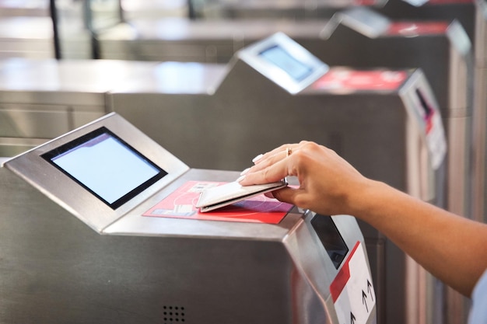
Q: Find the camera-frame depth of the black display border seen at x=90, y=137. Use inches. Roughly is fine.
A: 64 inches
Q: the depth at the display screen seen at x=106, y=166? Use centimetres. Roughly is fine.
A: 160 centimetres
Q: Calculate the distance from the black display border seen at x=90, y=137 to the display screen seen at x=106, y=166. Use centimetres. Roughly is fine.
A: 6 centimetres
